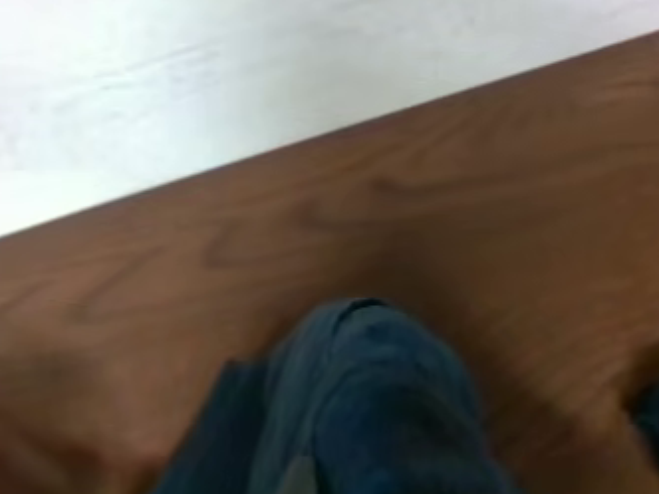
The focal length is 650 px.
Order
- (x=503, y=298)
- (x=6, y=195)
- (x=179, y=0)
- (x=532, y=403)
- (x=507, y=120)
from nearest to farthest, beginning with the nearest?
(x=179, y=0) < (x=532, y=403) < (x=503, y=298) < (x=6, y=195) < (x=507, y=120)

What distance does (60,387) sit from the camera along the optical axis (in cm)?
56.2

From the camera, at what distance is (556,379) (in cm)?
51.6

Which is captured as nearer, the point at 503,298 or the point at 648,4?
the point at 503,298

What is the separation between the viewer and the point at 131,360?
56.6 centimetres

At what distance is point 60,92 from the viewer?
50.2 centimetres

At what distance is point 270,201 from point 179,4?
20.7 cm

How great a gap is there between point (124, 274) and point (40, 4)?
253mm

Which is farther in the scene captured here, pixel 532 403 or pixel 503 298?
pixel 503 298

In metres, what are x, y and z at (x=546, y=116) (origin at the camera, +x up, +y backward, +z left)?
(0.127, -0.625, -0.211)

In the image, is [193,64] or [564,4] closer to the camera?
[193,64]

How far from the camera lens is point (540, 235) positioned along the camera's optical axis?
1.877 ft

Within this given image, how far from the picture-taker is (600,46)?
652mm

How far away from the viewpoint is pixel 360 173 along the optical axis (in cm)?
62.0

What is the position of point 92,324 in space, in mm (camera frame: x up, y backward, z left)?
(-71, -585, 215)

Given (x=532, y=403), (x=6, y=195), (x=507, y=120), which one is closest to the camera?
(x=532, y=403)

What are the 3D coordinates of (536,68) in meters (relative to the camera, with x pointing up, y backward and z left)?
(0.180, -0.650, -0.209)

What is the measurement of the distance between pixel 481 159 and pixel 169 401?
35.9 centimetres

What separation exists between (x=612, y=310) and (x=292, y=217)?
0.294 metres

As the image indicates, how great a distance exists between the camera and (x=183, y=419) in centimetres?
53.8

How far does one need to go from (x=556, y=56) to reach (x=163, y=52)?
15.14 inches

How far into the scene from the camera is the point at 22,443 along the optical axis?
0.544m

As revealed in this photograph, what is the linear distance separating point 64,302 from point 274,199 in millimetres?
217
